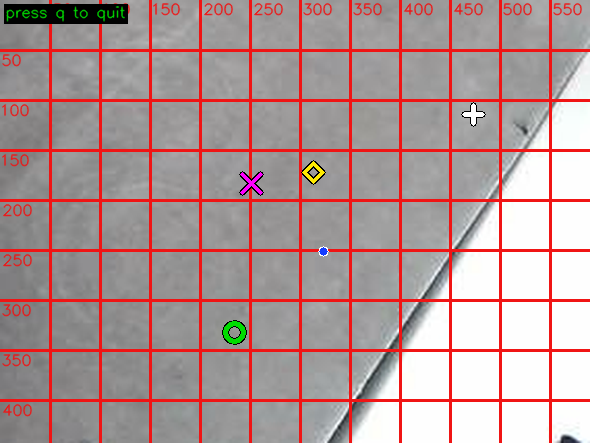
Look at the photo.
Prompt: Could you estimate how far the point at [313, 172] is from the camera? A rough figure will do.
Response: 380 mm

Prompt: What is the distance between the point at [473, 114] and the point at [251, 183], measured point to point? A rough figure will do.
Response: 121 mm

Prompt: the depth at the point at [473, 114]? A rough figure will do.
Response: 428 mm

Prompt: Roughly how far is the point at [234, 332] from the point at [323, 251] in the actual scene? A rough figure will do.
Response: 52 mm

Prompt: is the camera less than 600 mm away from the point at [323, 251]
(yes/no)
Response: Yes

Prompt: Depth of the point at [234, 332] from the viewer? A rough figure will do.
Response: 345 mm

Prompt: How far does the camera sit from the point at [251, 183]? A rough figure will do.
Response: 366 mm

